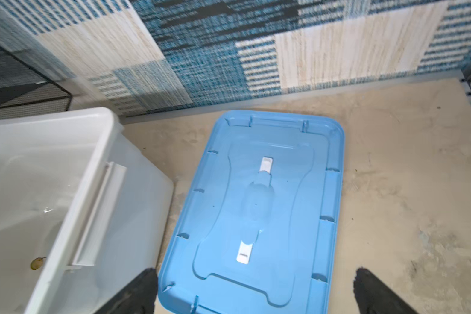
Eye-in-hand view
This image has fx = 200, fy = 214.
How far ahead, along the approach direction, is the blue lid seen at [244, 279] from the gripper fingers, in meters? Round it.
Estimated 0.13 m.

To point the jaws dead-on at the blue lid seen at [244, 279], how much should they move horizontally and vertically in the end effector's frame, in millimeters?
Shift 15 mm left and 179 mm down.

